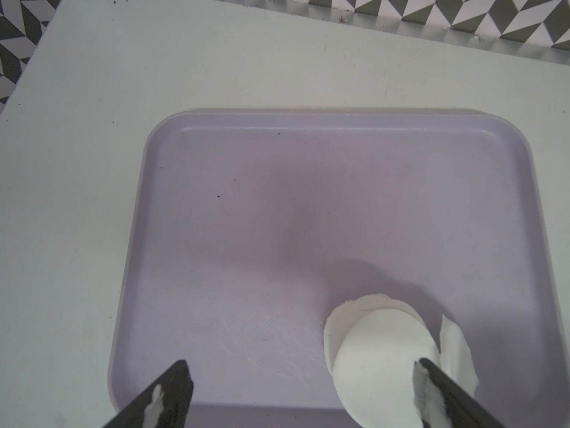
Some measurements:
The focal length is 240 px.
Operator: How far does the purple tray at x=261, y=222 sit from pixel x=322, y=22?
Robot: 218 millimeters
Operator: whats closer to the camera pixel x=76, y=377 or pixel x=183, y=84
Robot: pixel x=76, y=377
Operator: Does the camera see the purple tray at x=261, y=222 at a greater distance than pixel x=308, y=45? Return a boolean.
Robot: false
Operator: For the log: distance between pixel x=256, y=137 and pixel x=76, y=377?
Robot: 235 millimeters
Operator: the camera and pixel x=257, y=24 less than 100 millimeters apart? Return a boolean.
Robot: false
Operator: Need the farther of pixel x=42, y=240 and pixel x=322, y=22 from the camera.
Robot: pixel x=322, y=22
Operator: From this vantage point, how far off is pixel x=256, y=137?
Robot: 226 millimeters
